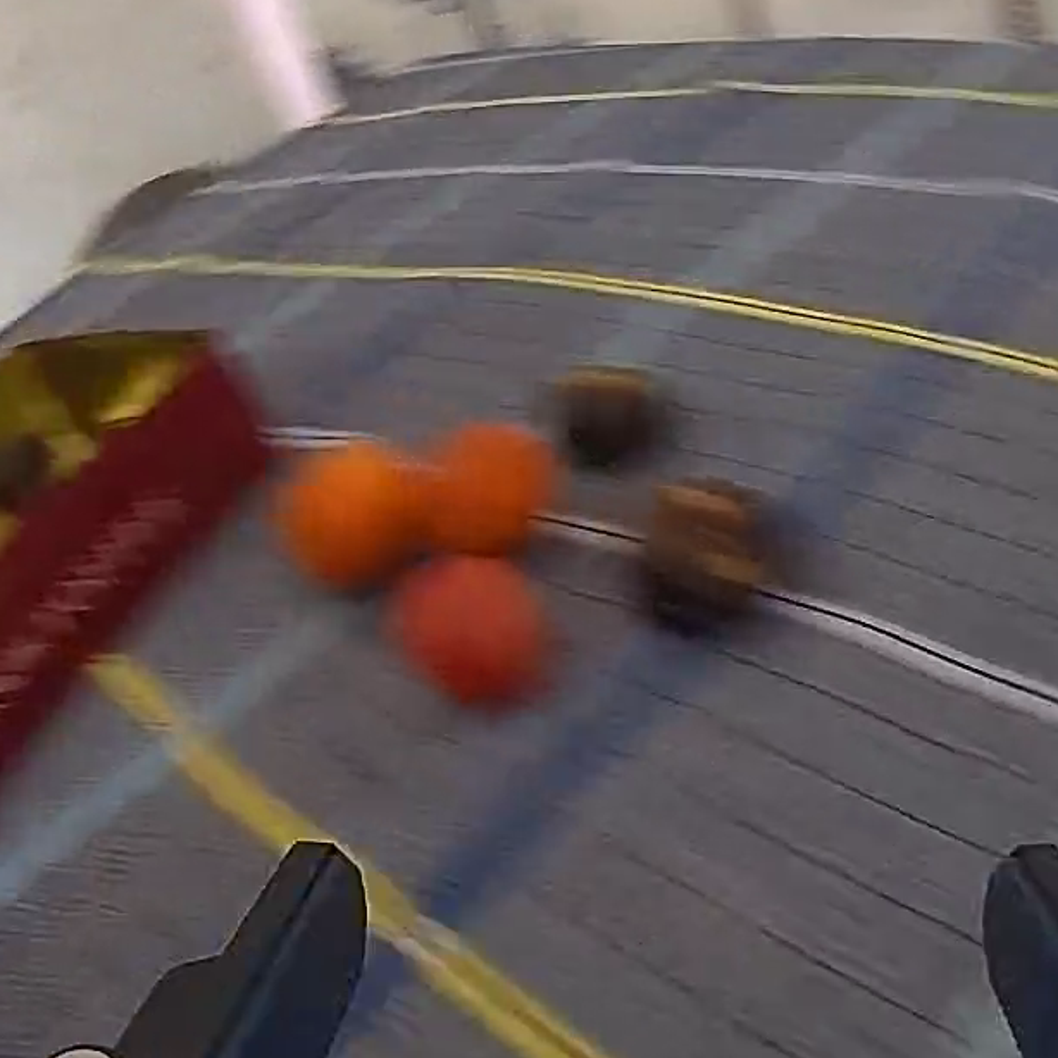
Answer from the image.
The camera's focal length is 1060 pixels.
grip width for the dark brown fruit located at 607,410: 30 mm
the dark brown fruit located at 607,410 distance to camera: 291 mm
